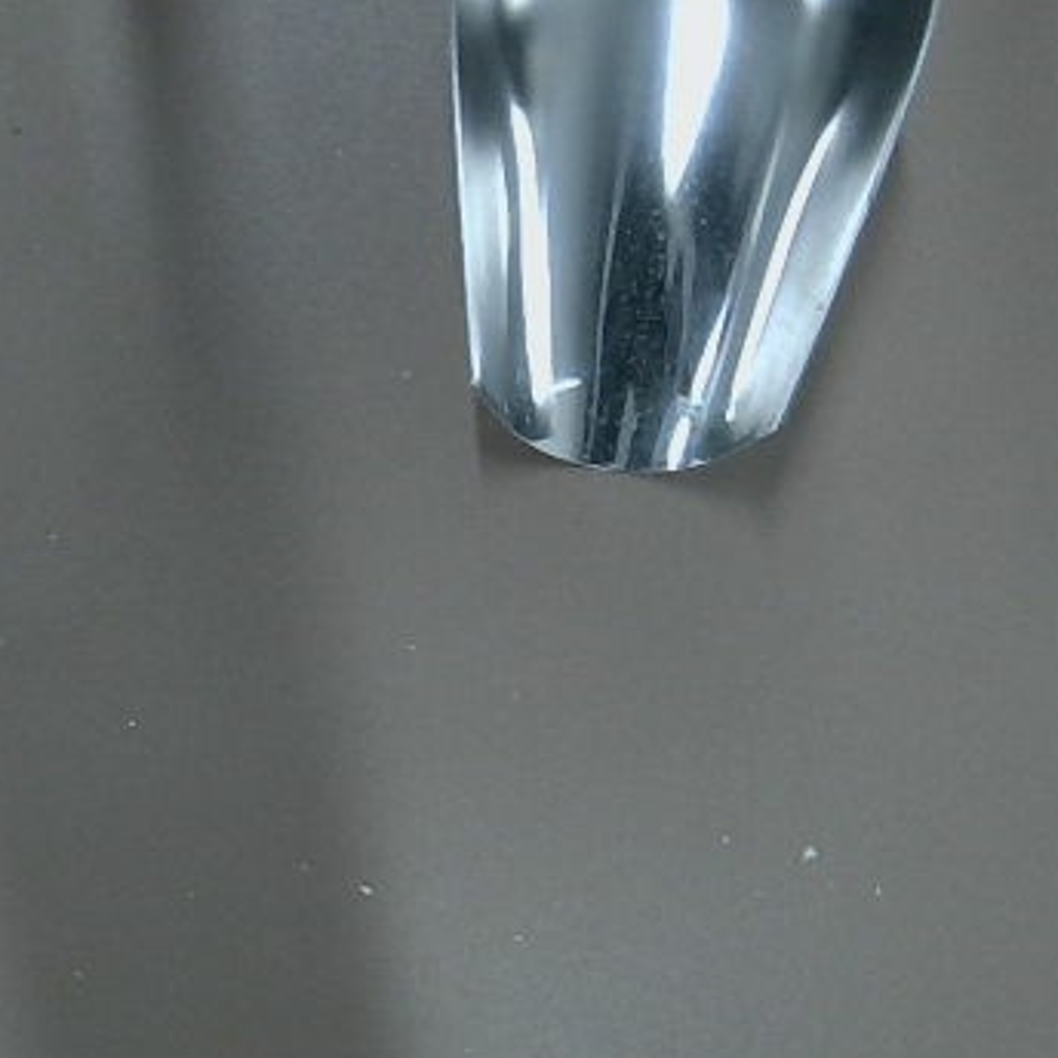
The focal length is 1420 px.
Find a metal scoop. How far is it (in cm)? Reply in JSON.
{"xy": [690, 44], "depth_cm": 29.7}
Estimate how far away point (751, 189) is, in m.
0.30
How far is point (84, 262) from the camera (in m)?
0.34
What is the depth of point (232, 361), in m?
0.33
